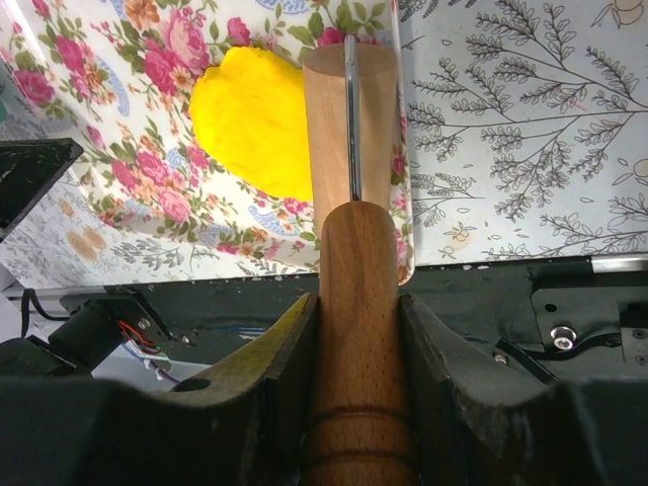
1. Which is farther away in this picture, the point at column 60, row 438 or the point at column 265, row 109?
point at column 265, row 109
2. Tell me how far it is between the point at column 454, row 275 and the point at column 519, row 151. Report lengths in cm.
9.1
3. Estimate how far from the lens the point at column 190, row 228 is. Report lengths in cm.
36.9
